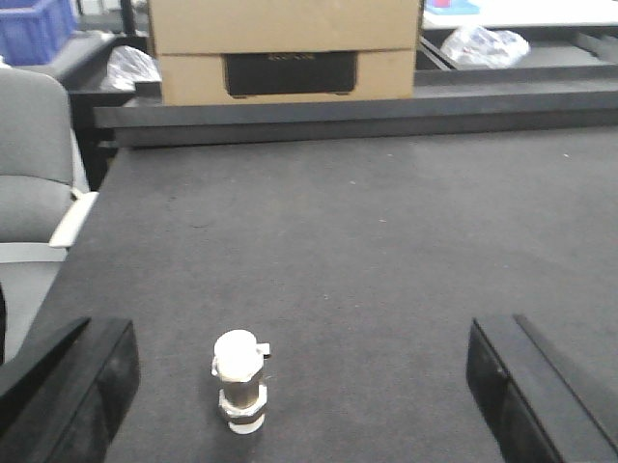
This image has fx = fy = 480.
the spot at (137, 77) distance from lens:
132.8 cm
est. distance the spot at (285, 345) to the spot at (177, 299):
14.4 cm
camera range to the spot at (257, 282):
57.2 cm
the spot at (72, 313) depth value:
53.7 cm
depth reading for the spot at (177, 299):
55.0 cm
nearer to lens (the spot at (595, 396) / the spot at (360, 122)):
the spot at (595, 396)
